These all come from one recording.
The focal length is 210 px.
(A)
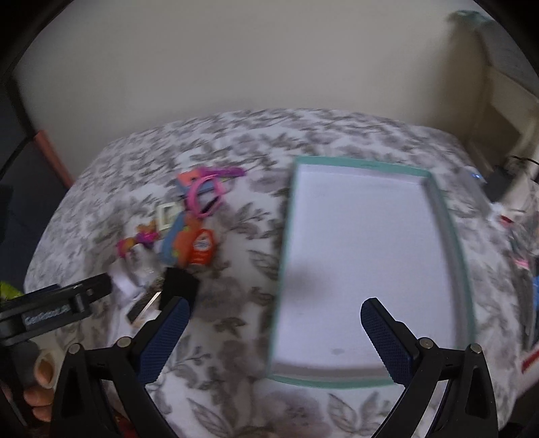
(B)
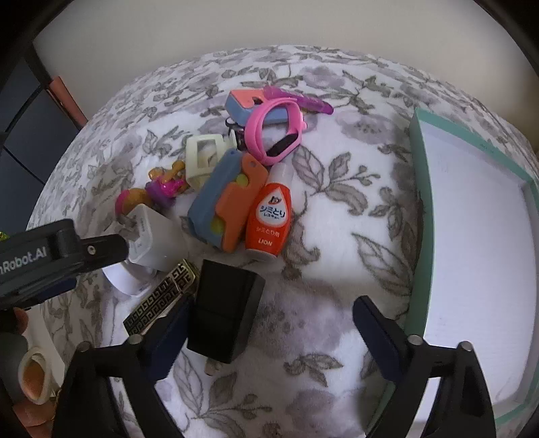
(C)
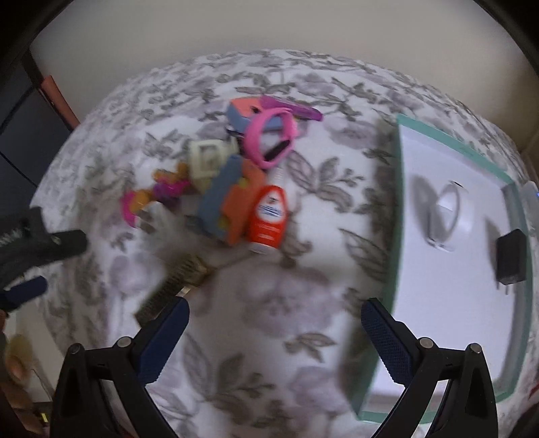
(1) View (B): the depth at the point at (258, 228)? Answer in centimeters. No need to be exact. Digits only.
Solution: 13
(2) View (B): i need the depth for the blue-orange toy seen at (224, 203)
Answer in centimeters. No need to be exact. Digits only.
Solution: 13
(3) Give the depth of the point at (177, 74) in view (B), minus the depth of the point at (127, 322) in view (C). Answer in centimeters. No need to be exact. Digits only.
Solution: 19
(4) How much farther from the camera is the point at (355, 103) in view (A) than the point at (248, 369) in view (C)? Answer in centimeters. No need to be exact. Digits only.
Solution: 29
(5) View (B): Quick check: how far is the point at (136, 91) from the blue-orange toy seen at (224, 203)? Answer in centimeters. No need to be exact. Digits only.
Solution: 56
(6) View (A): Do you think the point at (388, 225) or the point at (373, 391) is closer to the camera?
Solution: point at (373, 391)
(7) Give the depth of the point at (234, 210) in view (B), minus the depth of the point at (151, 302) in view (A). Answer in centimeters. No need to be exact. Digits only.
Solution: -8
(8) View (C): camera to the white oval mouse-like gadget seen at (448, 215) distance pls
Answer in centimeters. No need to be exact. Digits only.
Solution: 14
